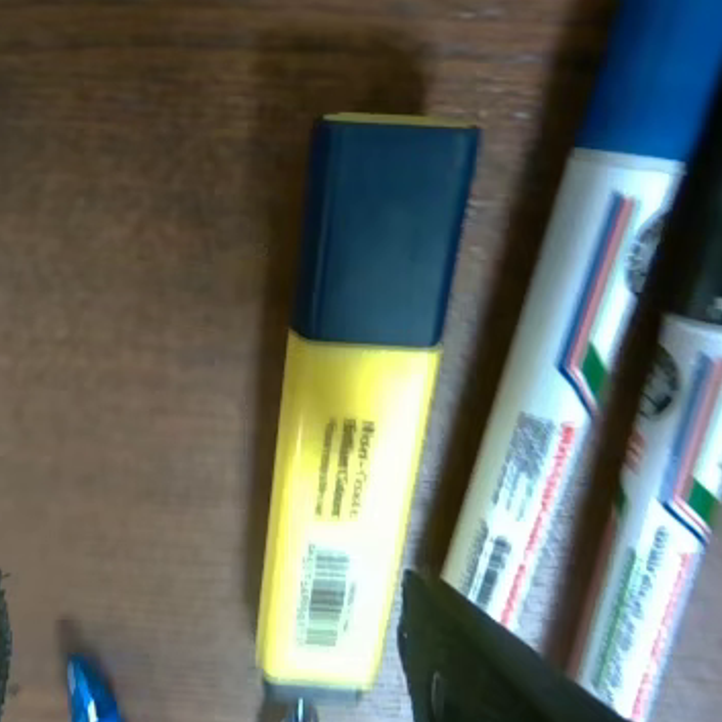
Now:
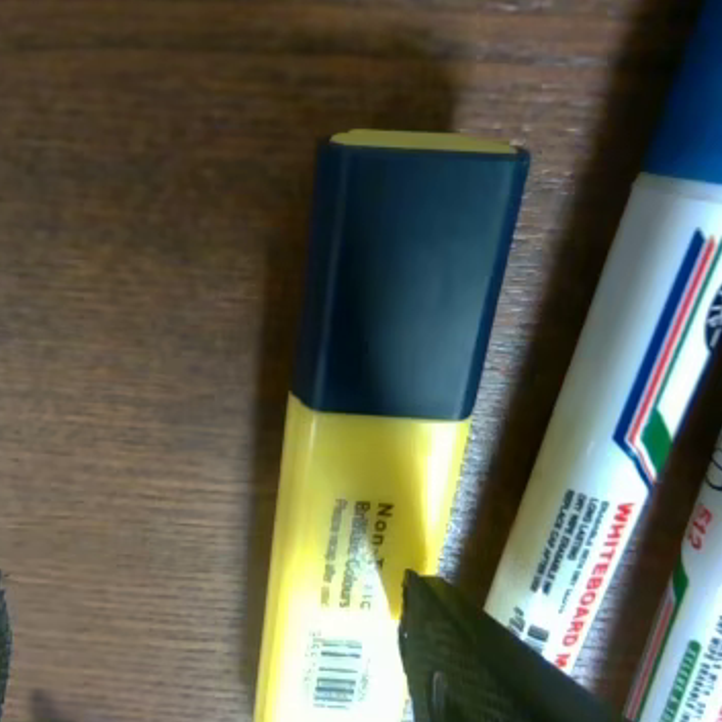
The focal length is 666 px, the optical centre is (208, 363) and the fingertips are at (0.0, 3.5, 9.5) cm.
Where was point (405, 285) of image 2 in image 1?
[383, 236]
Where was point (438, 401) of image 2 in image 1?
[413, 334]
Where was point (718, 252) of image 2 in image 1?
[635, 210]
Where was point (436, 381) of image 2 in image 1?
[410, 317]
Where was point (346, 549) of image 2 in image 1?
[337, 462]
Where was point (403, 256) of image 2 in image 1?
[381, 213]
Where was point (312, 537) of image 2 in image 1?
[308, 454]
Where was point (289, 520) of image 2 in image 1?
[288, 440]
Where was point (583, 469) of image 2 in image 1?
[534, 394]
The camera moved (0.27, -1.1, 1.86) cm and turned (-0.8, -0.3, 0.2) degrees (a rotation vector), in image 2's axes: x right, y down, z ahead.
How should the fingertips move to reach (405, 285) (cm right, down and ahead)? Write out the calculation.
Match in image 1: (383, 236)
Lens distortion: small
Without the rotation = (383, 236) rotated by (0.8, 0.3, -0.2) degrees = (387, 226)
Shift in y = 226 − 285 = -59 px
Pixels from centre = 226 − 363 = -137 px
Depth = (focal length × move down − pixels from centre × move ahead) ÷ shift = (666 × (-1.1) − (-137) × 1.86) ÷ (-59) = (-732.6 − (-254.82)) ÷ (-59) = -477.78 ÷ (-59) = 8.1 cm
Right of the camera = (x − centre x) × depth ÷ focal length = (405 − 208) × 8.1 ÷ 666 = 2.4 cm
Down from the camera = (y − centre y) × depth ÷ focal length = (285 − 363) × 8.1 ÷ 666 = -0.9 cm
From the fingertips = (right, down, depth) − fingertips = (2.4, -0.9, 8.1) − (0.0, 3.5, 9.5) = (2.4, -4.4, -1.4) cm
Between the fingers? no
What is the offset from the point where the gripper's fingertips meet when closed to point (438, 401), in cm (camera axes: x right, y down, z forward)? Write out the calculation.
Match in image 1: (413, 334)
Lens distortion: small
Without the rotation = (413, 334) rotated by (0.8, 0.3, -0.2) degrees = (417, 324)
Shift in y = 324 − 401 = -77 px
Pixels from centre = 324 − 363 = -39 px
Depth = (focal length × move down − pixels from centre × move ahead) ÷ shift = (666 × (-1.1) − (-39) × 1.86) ÷ (-77) = (-732.6 − (-72.54)) ÷ (-77) = -660.06 ÷ (-77) = 8.6 cm
Right of the camera = (x − centre x) × depth ÷ focal length = (438 − 208) × 8.6 ÷ 666 = 3.0 cm
Down from the camera = (y − centre y) × depth ÷ focal length = (401 − 363) × 8.6 ÷ 666 = 0.5 cm
From the fingertips = (right, down, depth) − fingertips = (3.0, 0.5, 8.6) − (0.0, 3.5, 9.5) = (3.0, -3.0, -0.9) cm
Between the fingers? no
